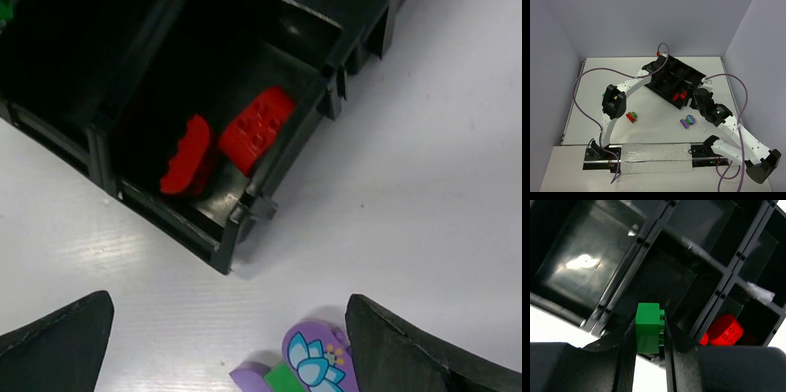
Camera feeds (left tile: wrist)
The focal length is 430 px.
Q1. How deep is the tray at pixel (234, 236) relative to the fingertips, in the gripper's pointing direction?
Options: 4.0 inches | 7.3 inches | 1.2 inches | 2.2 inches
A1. 4.0 inches

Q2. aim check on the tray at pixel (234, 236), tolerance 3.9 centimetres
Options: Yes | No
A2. No

